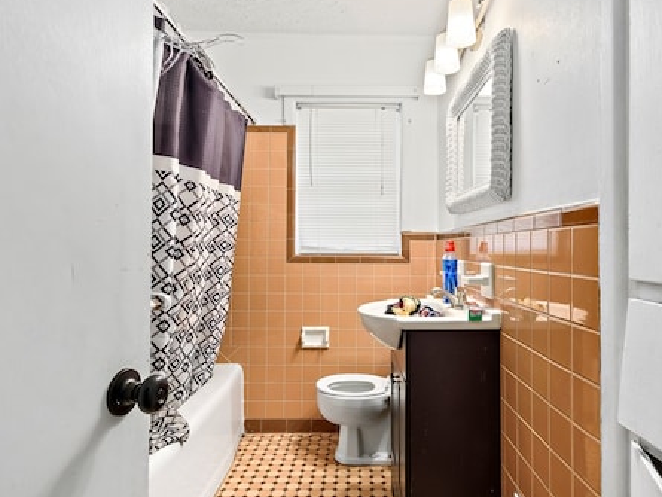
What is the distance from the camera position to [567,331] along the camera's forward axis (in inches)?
39.4

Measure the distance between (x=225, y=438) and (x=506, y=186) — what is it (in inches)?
70.0

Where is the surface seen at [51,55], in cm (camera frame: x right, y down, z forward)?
(-29, -20, 49)

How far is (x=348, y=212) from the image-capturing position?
2.80 metres

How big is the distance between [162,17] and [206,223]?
76cm

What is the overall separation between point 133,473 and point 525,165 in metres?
1.25

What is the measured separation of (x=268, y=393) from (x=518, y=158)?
2.01m

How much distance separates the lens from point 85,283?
56 cm

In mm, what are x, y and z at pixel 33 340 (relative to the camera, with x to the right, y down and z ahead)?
(-297, 92, 473)

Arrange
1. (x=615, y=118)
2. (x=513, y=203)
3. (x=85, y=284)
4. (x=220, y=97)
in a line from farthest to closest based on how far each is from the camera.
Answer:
1. (x=220, y=97)
2. (x=513, y=203)
3. (x=615, y=118)
4. (x=85, y=284)

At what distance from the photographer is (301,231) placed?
2799mm

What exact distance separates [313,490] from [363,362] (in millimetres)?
802

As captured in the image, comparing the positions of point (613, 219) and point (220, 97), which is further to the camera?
point (220, 97)

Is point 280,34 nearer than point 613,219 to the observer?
No

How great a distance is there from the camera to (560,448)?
1029 millimetres

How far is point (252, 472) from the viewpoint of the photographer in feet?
7.43

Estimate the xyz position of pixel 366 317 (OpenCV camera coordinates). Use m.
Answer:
(0.14, 0.26, 1.71)

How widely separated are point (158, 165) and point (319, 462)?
1.69 meters

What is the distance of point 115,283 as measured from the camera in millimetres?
621

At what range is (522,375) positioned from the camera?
127 cm

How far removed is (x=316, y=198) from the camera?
2.80 metres

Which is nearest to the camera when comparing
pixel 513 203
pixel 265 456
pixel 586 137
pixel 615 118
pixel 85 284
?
pixel 85 284
